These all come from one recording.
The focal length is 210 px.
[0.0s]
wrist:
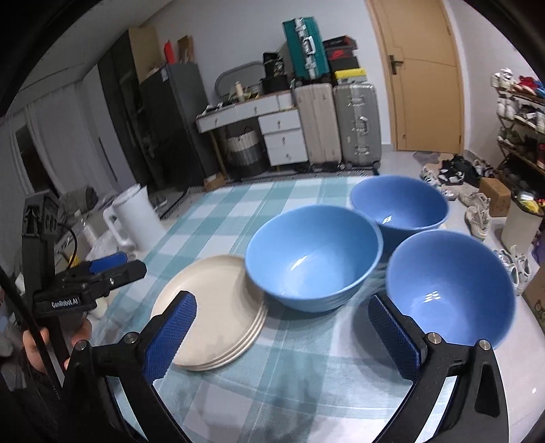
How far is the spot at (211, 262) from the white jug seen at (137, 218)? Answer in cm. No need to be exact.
48 centimeters
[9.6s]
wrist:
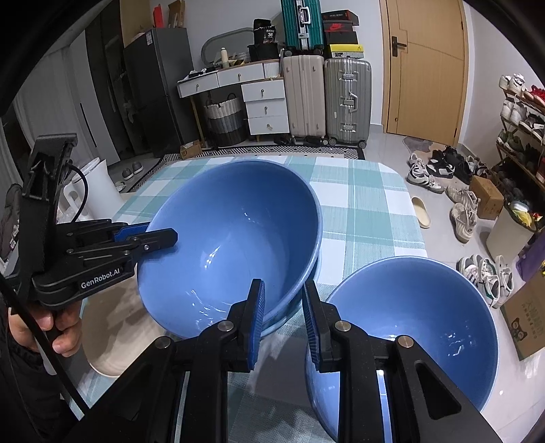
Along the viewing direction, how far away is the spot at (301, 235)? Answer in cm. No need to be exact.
16 centimeters
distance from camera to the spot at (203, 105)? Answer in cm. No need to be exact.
169 centimeters
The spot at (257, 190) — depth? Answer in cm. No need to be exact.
20 centimeters
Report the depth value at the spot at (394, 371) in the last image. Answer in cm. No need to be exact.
6 centimeters
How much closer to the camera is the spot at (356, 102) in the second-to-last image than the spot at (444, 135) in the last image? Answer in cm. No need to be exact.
25 centimeters
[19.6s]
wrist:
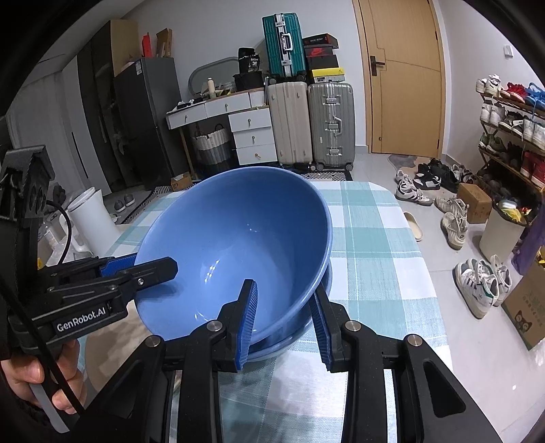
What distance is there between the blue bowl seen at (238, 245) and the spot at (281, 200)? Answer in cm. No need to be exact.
7 centimeters
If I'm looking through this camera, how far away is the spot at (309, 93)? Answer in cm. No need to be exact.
129 centimeters
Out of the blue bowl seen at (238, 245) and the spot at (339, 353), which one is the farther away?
the blue bowl seen at (238, 245)
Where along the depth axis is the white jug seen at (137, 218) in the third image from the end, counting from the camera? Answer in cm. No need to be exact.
60 centimeters
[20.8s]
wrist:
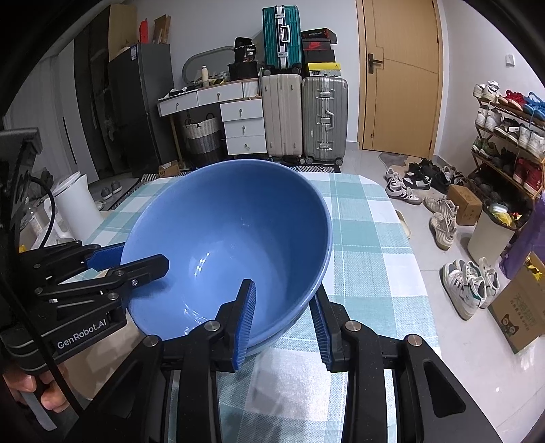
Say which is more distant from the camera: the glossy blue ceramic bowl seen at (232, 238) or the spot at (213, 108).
the spot at (213, 108)
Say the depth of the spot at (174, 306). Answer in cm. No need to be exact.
15 centimeters
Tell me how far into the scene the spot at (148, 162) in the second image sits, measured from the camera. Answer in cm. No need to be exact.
191 centimeters
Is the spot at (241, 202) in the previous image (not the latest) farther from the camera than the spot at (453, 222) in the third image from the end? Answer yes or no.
no
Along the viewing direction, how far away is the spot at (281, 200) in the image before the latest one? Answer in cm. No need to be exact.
18 centimeters
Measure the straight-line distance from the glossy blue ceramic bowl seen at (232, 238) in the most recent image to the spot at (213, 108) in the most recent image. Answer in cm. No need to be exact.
211 centimeters
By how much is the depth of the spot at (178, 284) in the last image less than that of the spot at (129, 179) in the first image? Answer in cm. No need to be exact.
218 centimeters
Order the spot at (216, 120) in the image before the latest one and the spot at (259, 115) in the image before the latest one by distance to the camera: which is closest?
the spot at (259, 115) in the image before the latest one
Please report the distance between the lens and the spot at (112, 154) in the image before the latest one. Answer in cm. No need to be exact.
181 centimeters
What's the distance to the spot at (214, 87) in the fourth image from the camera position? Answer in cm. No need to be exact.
128 centimeters
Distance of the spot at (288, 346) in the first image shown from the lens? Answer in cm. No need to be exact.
23 centimeters
